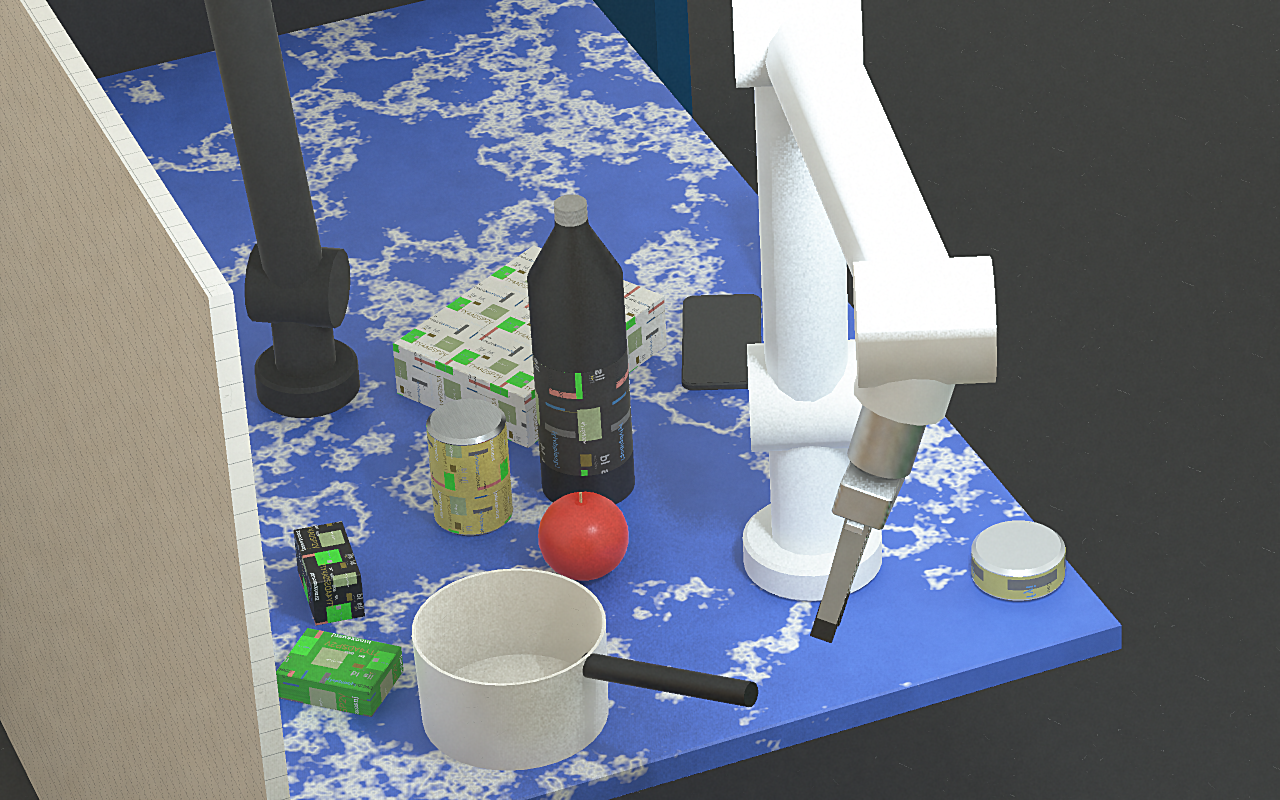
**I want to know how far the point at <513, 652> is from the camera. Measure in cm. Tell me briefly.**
The range from the camera to the point at <513, 652> is 428 cm.

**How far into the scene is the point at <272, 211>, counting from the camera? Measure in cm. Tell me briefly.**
Looking through the camera, the point at <272, 211> is about 447 cm away.

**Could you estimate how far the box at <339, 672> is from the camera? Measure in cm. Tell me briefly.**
Looking through the camera, the box at <339, 672> is about 423 cm away.

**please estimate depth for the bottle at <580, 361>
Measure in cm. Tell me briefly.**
Looking through the camera, the bottle at <580, 361> is about 437 cm away.

